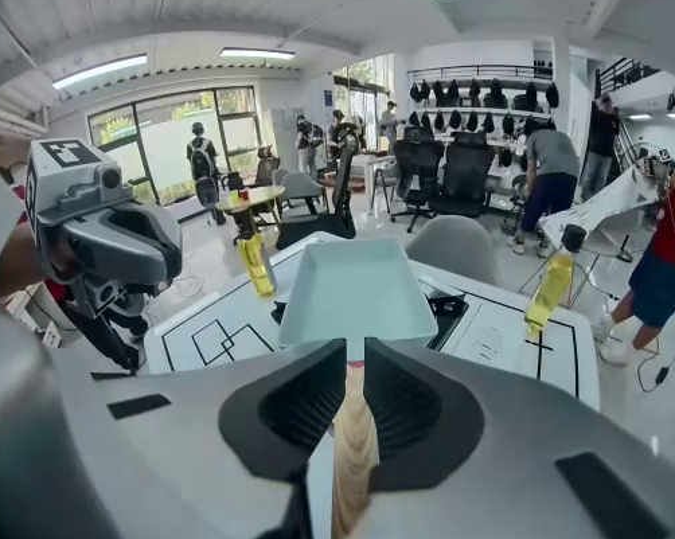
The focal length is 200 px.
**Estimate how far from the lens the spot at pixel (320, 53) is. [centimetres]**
about 256.4 cm

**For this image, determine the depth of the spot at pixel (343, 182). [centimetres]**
about 116.9 cm

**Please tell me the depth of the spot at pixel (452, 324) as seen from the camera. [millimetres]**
about 254 mm

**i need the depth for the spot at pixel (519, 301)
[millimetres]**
about 340 mm

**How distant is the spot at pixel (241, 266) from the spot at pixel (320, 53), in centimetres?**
about 407.8 cm

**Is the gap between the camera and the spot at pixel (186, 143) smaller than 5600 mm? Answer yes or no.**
yes

